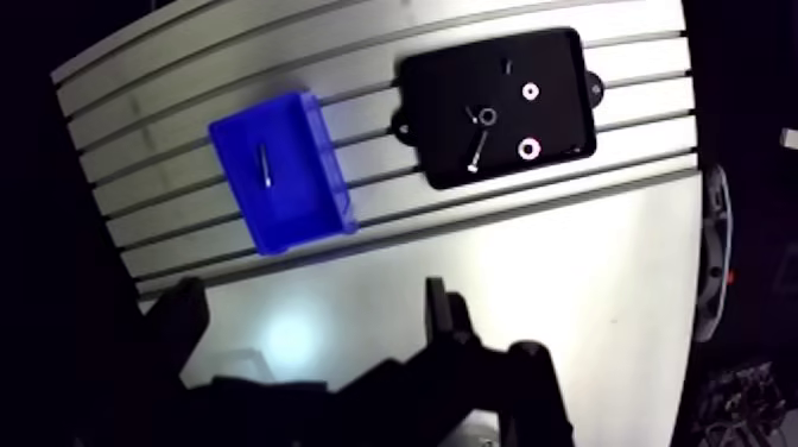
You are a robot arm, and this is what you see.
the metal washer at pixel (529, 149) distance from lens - 19 inches
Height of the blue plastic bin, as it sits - 3 inches
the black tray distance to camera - 18 inches
